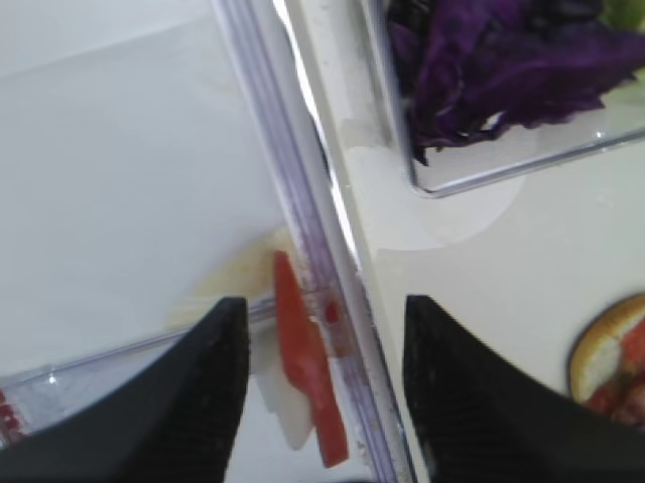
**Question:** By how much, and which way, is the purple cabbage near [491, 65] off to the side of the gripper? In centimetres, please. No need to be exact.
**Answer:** Right: 6 centimetres.

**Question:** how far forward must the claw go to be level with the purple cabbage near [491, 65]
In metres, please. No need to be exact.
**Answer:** Around 0.08 metres.

